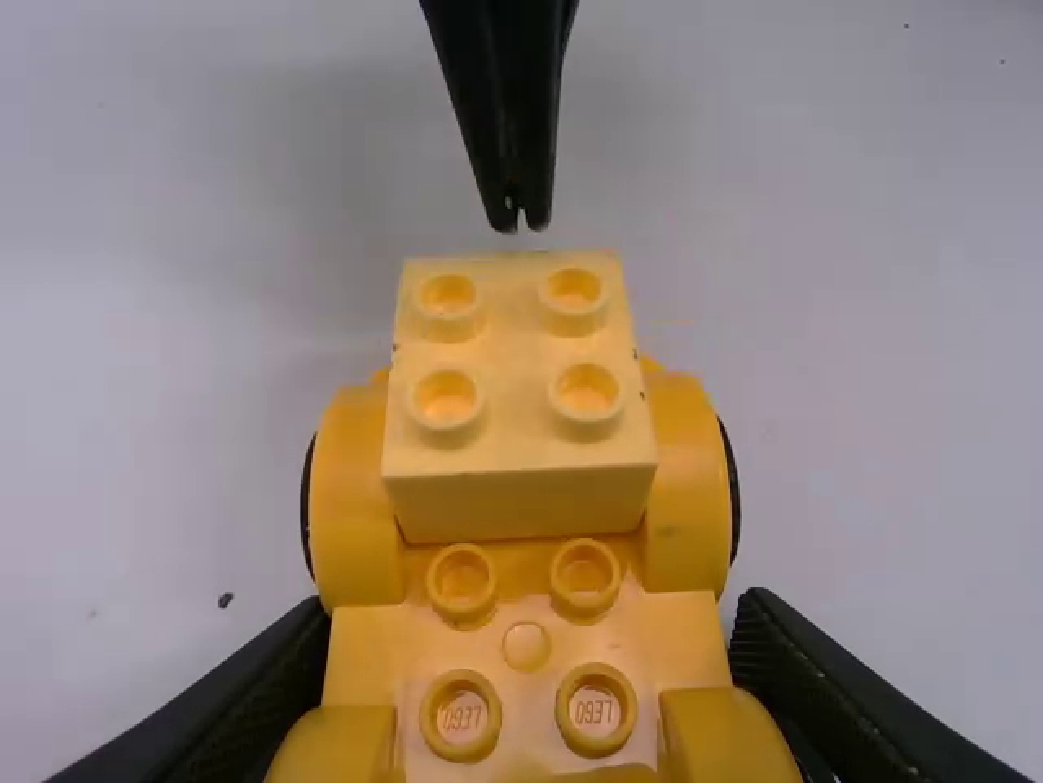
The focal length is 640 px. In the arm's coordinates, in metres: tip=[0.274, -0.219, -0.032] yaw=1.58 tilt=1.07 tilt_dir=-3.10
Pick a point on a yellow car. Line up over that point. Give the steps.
Yellow car: pixel (525, 610)
Where the gripper would land: (538, 628)
Error right in the picture ≈ 0.000 m
Error up in the picture ≈ -0.001 m
Picture right, in the arm's axes = (cos(yaw), sin(yaw)) = (cos(1.58), sin(1.58)) = (-0.009, 1.000)
Picture up, in the arm's axes = (-sin(yaw), cos(yaw)) = (-1.000, -0.009)
Move = error right × picture right + error up × picture up = 0.000 × (-0.009, 1.000) + (-0.001) × (-1.000, -0.009) = (0.001, 0.000) m
Goal = tip + move = (0.274, -0.219) + (0.001, 0.000) = (0.275, -0.219) m
Length of the move = √(0.001² + 0.000²) = 0.001 m
Already lined up (within 0.02 m)? 0.001 < 0.02, so yes
